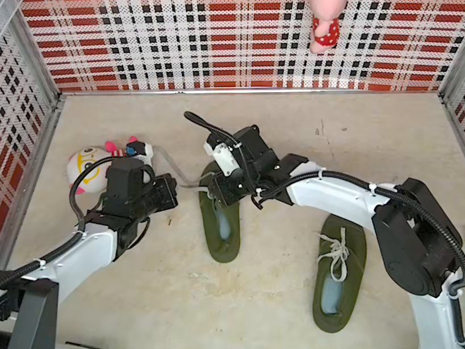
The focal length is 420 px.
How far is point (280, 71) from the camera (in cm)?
126.1
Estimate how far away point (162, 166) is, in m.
1.08
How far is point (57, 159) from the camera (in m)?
1.09
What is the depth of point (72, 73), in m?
1.22
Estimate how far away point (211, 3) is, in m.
1.06
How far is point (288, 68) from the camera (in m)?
1.25
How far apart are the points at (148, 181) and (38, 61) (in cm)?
60.4
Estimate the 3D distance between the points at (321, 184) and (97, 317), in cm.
56.3
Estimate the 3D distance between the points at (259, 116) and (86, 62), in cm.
52.2
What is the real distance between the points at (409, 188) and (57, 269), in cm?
46.0
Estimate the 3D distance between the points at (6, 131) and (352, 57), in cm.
95.4
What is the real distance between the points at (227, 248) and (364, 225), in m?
0.37
